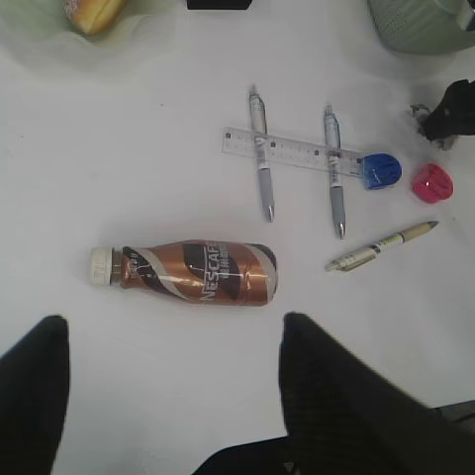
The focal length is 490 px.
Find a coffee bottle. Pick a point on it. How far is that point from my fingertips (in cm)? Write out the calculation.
Where the fingertips would meet: pixel (176, 349), depth: about 12.0 cm
Coffee bottle: pixel (191, 272), depth: about 41.3 cm
Ahead = object depth - fingertip depth = 41.3 - 12.0 = 29.3 cm
Right of the fingertips: about 1.8 cm
Down from the fingertips: about 1.2 cm
Straight-line distance = sqrt(ahead^2 + right^2 + down^2) = sqrt(29.3^2 + 1.8^2 + 1.2^2) = 29.4 cm
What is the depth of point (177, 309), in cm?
45.5
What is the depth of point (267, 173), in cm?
49.9
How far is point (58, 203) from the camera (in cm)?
45.2
